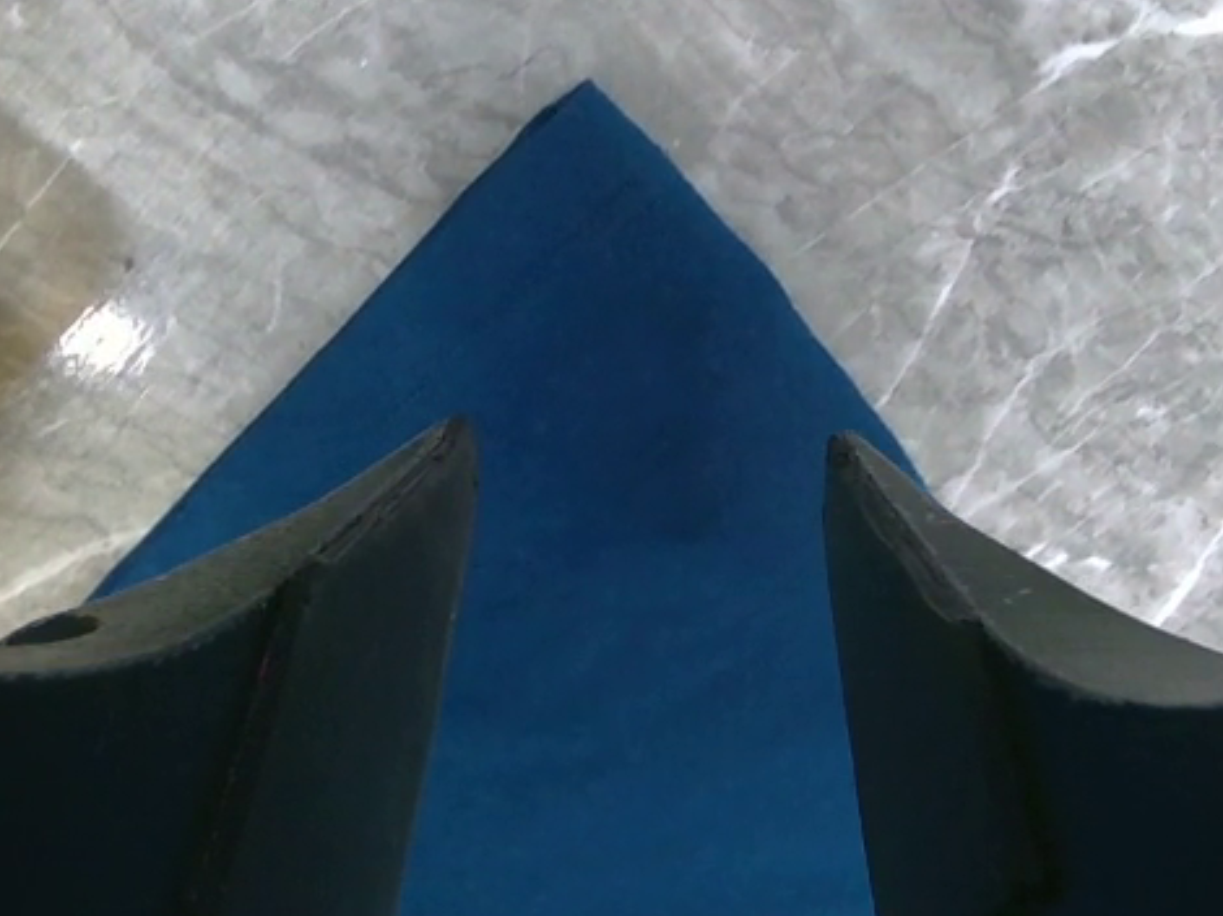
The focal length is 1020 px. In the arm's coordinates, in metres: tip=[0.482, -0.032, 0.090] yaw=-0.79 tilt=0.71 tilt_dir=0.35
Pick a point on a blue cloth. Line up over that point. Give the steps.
Blue cloth: at (644, 774)
Going straight down, the gripper lands at: (548, 336)
Offset right in the picture ≈ 0.021 m
Offset up in the picture ≈ -0.114 m
Picture right, in the arm's axes = (cos(yaw), sin(yaw)) = (cos(-0.79), sin(-0.79)) = (0.704, -0.710)
Picture up, in the arm's axes = (-sin(yaw), cos(yaw)) = (0.710, 0.704)
Move = offset right × picture right + offset up × picture up = 0.021 × (0.704, -0.710) + (-0.114) × (0.710, 0.704) = (-0.066, -0.095) m
Goal = tip + move = (0.482, -0.032) + (-0.066, -0.095) = (0.416, -0.127) m
Distance to move = √((-0.066)² + (-0.095)²) = 0.116 m
Lined up already (within 0.02 m)? 0.116 ≥ 0.02, so no
